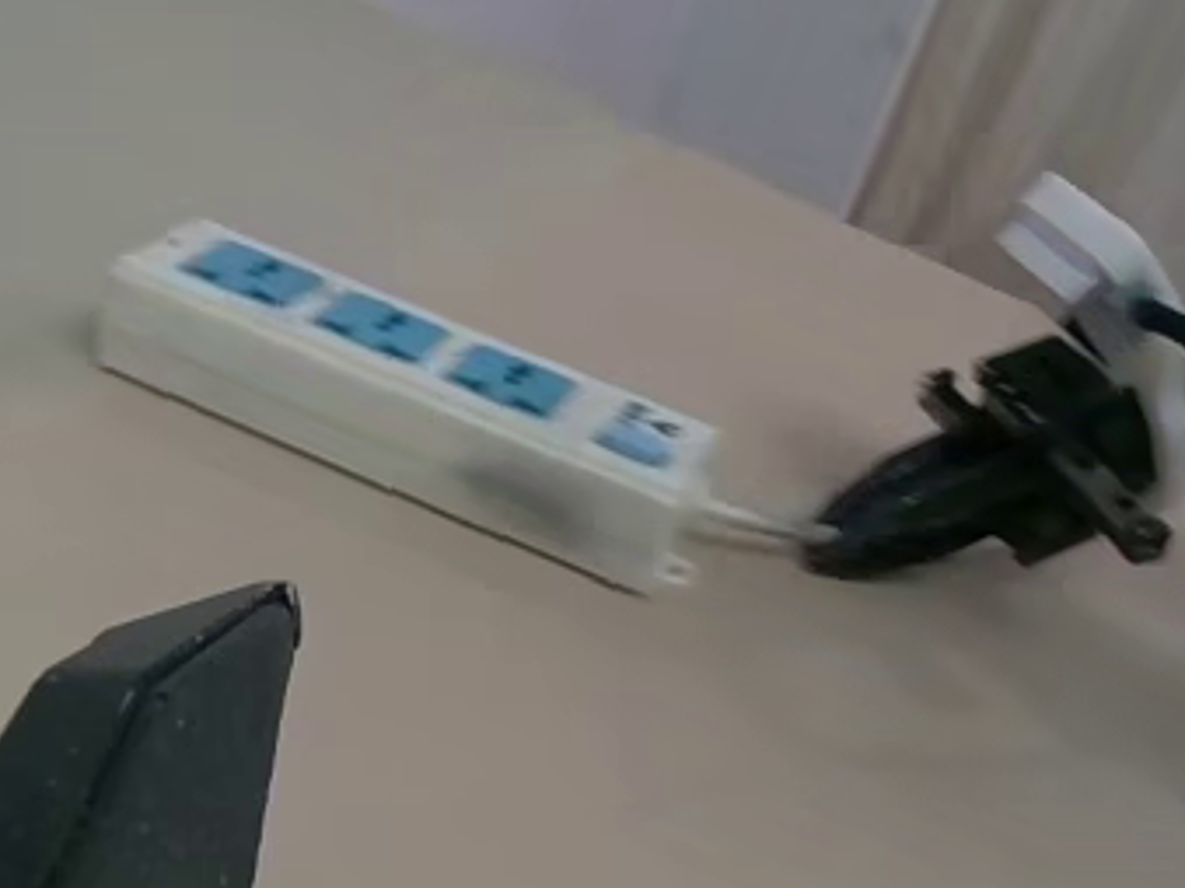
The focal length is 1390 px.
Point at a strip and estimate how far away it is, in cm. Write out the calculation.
Position in the image: (403, 368)
Opposite edges: (110, 273), (690, 517)
Apparent size = sqrt((690 - 110)**2 + (517 - 273)**2) = 629 px
Real size ~ 17.9 cm
Depth = focal length * real size / apparent size = 1390 * 17.9 / 629 = 39.6 cm
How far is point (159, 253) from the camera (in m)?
0.403
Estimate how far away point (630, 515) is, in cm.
37.7
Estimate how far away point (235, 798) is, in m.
0.090
